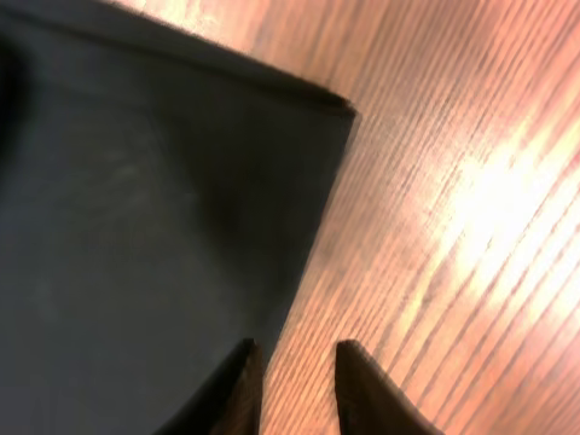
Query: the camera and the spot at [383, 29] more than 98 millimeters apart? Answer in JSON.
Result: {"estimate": true}
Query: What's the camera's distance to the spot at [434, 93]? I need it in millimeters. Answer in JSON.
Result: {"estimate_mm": 132}
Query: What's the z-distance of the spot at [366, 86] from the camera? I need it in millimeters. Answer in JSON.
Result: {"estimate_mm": 131}
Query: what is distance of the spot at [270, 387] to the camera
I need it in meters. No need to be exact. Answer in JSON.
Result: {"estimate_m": 0.18}
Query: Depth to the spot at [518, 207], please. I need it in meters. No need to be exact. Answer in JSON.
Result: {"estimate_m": 0.15}
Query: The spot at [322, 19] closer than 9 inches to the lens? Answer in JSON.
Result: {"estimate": true}
